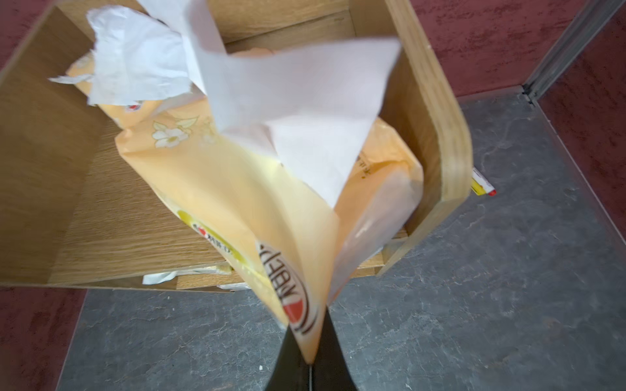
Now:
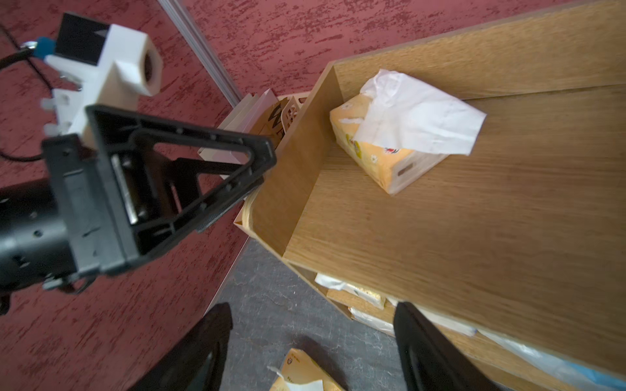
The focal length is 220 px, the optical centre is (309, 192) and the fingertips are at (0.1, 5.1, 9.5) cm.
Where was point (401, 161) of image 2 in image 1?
[149, 117]
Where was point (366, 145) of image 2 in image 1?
[107, 107]
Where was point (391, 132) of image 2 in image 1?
[128, 85]
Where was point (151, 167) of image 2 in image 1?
out of view
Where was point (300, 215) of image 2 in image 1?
[69, 220]
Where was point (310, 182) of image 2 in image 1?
[75, 173]
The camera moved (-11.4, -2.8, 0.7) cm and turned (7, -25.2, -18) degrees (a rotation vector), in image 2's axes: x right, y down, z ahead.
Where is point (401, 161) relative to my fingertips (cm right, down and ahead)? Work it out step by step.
Match in image 1: (149, 117)
Lens distortion: small
Without the rotation = (149, 117) rotated by (-7, 25.2, 18) degrees = (289, 132)
Parallax in x = 289 - 401 = -112 px
Pixels from centre = 289 - 309 = -20 px
Depth = (focal length * move right - pixels from centre * move ahead) / parallax = (220 * (-11.4) - (-20) * 0.7) / (-112) = (-2508 - (-14)) / (-112) = -2494 / (-112) = 22.3 cm
Right of the camera ≈ 9.4 cm
Down from the camera ≈ -2.9 cm
Offset = (right, down, depth) - fingertips = (9.4, -2.9, 22.3) - (0.1, 5.1, 9.5) = (9.3, -8.0, 12.8) cm
Between the fingers? no
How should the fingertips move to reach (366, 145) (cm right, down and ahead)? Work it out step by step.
Match in image 1: (107, 107)
Lens distortion: small
Without the rotation = (107, 107) rotated by (-7, 25.2, 18) degrees = (265, 120)
Parallax in x = 265 - 366 = -101 px
Pixels from centre = 265 - 309 = -44 px
Depth = (focal length * move right - pixels from centre * move ahead) / parallax = (220 * (-11.4) - (-44) * 0.7) / (-101) = (-2508 - (-30.8)) / (-101) = -2477.2 / (-101) = 24.5 cm
Right of the camera ≈ 6.5 cm
Down from the camera ≈ -4.9 cm
Offset = (right, down, depth) - fingertips = (6.5, -4.9, 24.5) - (0.1, 5.1, 9.5) = (6.4, -10.0, 15.0) cm
Between the fingers? no
